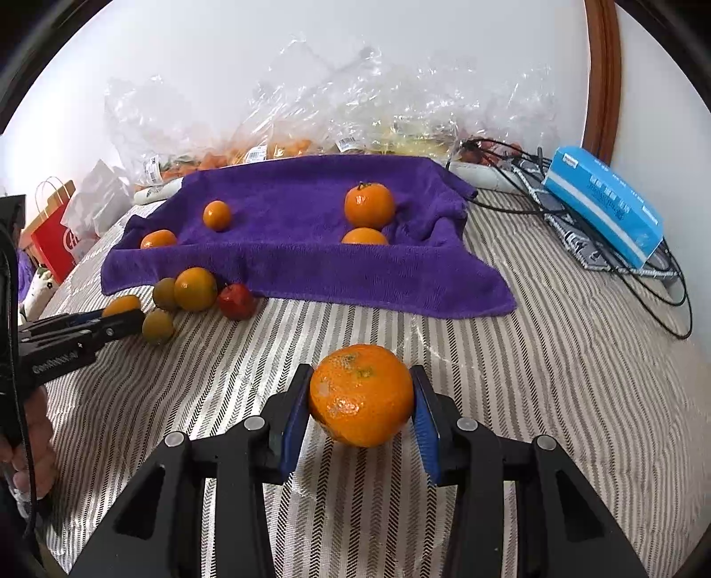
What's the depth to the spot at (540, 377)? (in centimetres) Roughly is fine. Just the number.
13
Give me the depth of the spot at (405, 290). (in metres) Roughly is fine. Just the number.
0.17
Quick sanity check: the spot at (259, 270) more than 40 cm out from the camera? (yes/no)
no
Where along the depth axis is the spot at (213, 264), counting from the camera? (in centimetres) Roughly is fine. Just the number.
18
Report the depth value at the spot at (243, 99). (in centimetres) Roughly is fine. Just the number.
36
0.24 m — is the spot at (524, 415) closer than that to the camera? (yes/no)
yes
